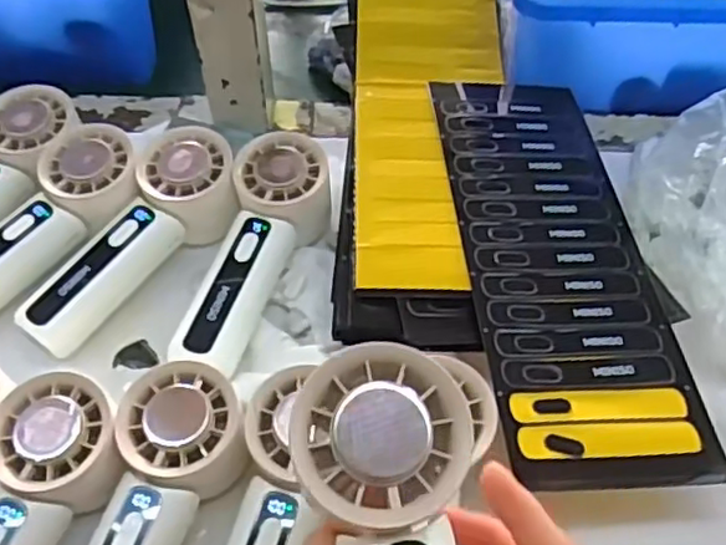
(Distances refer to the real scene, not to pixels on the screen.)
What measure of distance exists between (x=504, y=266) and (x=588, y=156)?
128 millimetres

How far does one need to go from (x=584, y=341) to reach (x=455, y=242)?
94mm

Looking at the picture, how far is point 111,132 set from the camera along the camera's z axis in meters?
0.496

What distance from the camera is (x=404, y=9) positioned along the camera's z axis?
61.0 centimetres

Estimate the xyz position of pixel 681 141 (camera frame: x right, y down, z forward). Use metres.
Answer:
(0.200, -0.082, 0.475)

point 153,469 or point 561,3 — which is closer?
point 153,469

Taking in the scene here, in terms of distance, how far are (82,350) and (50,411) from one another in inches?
3.36

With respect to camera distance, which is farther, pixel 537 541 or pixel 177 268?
pixel 177 268

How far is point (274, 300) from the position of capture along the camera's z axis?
0.462m

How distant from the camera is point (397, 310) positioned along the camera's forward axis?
0.422 metres

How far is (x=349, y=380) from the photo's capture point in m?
0.250

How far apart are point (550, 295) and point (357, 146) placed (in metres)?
0.171

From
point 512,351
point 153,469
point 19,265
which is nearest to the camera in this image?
point 153,469

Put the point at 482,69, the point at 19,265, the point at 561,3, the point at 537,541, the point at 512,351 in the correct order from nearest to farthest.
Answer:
the point at 537,541
the point at 512,351
the point at 19,265
the point at 561,3
the point at 482,69

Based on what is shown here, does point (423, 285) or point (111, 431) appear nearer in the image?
point (111, 431)

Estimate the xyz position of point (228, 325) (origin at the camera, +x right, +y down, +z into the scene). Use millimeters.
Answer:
(-74, 29, 426)

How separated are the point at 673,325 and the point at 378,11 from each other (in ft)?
1.104

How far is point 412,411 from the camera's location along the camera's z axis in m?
0.242

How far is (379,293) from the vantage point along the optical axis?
0.431 meters

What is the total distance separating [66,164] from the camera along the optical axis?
0.476 m

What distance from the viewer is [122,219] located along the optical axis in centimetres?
46.5

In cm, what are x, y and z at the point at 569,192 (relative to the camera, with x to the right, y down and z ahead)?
(13.3, -5.2, 49.1)

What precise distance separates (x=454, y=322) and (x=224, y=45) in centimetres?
24.7
